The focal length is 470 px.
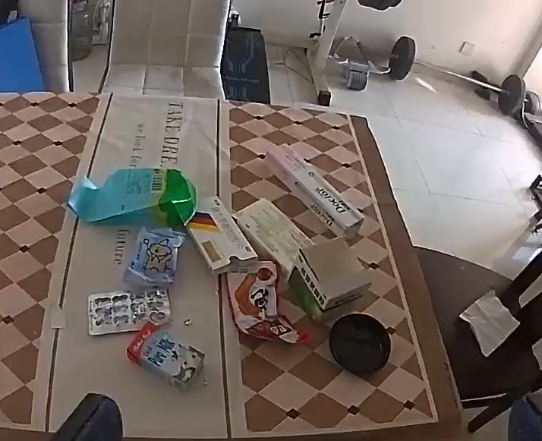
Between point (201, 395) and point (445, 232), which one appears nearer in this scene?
point (201, 395)

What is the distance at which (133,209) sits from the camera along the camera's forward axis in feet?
2.12

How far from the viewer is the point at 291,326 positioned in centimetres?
60.9

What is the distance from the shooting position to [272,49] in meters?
2.66

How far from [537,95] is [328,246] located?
10.017 ft

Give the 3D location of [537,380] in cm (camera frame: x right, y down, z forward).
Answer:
(68.0, 40.6, 100.2)

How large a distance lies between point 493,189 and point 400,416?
1.99 metres

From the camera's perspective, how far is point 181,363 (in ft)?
1.68

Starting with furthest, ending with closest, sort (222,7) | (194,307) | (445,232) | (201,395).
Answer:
(445,232)
(222,7)
(194,307)
(201,395)

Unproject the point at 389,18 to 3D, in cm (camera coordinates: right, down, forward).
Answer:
(69.5, -125.5, 260.8)

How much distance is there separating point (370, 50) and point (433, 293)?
2106mm

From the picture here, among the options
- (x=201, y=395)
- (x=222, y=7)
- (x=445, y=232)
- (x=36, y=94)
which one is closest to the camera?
(x=201, y=395)

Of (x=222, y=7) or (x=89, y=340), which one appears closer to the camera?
(x=89, y=340)

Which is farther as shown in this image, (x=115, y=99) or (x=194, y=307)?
(x=115, y=99)

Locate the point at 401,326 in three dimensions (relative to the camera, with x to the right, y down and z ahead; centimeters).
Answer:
(18.8, 15.4, 64.4)

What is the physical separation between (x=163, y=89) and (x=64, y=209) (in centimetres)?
89.3

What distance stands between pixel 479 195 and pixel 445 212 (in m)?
0.31

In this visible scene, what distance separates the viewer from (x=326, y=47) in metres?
2.46

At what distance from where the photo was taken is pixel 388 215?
0.80 metres

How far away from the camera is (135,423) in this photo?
48.3 cm

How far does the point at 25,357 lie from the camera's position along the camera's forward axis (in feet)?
1.65

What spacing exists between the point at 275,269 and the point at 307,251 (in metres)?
0.07

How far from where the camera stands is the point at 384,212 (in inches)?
31.48
